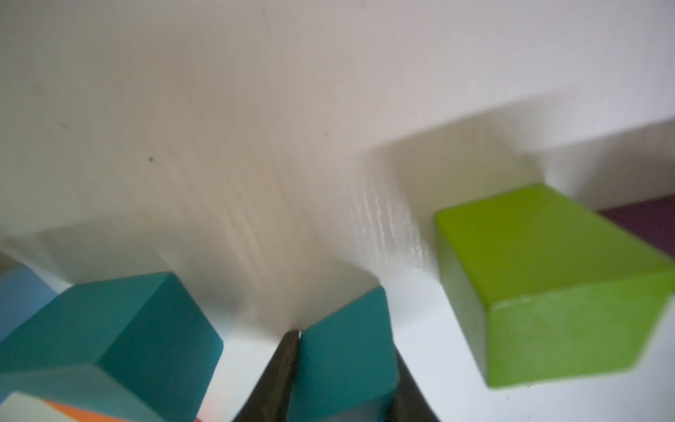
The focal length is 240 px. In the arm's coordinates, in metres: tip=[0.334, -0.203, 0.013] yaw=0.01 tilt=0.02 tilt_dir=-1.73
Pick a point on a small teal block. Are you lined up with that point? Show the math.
Small teal block: pixel (344, 358)
Going straight down, the gripper lands at: (337, 339)
Error right in the image: about 0.002 m
Error up in the image: about 0.018 m (as if seen from straight overhead; perspective puts the point's pixel below the landing spot)
Image right, in the arm's axes = (cos(yaw), sin(yaw)) = (cos(0.01), sin(0.01)) = (1.000, 0.010)
Image up, in the arm's axes = (-sin(yaw), cos(yaw)) = (-0.010, 1.000)
Move = error right * image right + error up * image up = 0.002 * (1.000, 0.010) + 0.018 * (-0.010, 1.000) = (0.002, 0.018) m
Target = tip + move = (0.334, -0.203) + (0.002, 0.018) = (0.336, -0.185) m
Distance to move = sqrt(0.002^2 + 0.018^2) = 0.018 m
Lined up (within 0.02 m)? 0.018 < 0.02, so yes
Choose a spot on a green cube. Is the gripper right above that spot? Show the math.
Green cube: pixel (547, 277)
Going straight down, the gripper lands at: (337, 339)
Error right in the image: about 0.039 m
Error up in the image: about 0.059 m
Image right, in the arm's axes = (cos(yaw), sin(yaw)) = (cos(0.01), sin(0.01)) = (1.000, 0.010)
Image up, in the arm's axes = (-sin(yaw), cos(yaw)) = (-0.010, 1.000)
Move = error right * image right + error up * image up = 0.039 * (1.000, 0.010) + 0.059 * (-0.010, 1.000) = (0.038, 0.059) m
Target = tip + move = (0.334, -0.203) + (0.038, 0.059) = (0.372, -0.144) m
Distance to move = sqrt(0.038^2 + 0.059^2) = 0.070 m
Lined up (within 0.02 m)? 0.070 >= 0.02, so no
